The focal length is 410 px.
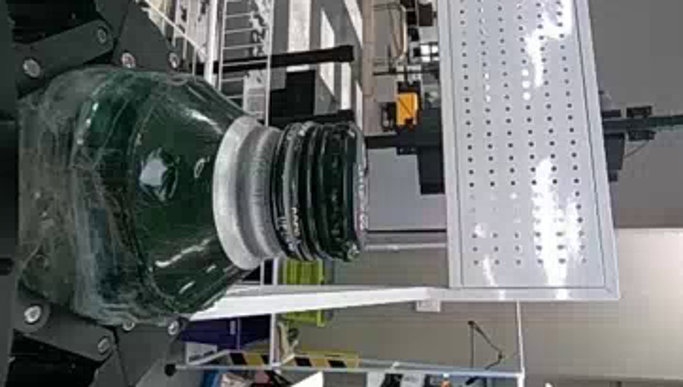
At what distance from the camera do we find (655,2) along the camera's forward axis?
2299 millimetres

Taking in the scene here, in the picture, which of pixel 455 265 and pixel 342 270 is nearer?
pixel 455 265

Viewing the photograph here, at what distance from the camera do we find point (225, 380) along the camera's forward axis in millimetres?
1978

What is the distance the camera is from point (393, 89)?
300.09 inches

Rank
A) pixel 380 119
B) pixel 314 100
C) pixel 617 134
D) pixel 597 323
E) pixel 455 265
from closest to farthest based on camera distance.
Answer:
pixel 455 265
pixel 617 134
pixel 597 323
pixel 314 100
pixel 380 119

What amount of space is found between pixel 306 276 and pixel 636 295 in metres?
1.534

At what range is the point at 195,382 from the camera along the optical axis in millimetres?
2029

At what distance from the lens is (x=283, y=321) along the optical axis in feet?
6.293

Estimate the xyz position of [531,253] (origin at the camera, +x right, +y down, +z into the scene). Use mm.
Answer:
(214, 68, 452)

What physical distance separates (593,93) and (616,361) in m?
1.858

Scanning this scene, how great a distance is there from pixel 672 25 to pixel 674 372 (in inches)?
74.15

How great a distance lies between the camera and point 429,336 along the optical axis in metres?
2.015

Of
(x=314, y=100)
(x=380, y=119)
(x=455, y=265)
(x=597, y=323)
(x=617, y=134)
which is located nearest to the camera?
(x=455, y=265)

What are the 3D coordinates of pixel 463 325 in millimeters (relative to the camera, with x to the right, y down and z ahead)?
(598, 648, 1983)

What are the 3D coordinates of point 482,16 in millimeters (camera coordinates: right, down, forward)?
(189, -238, 537)

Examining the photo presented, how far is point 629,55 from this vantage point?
7.564ft

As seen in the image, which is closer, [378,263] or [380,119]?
[378,263]

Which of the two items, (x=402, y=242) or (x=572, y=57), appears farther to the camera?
(x=402, y=242)

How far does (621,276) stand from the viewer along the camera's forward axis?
186.1cm

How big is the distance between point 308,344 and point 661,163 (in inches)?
83.14

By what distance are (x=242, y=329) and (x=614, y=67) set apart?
8.194 feet

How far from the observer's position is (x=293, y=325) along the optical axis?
2.021m

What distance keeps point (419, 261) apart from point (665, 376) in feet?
3.900
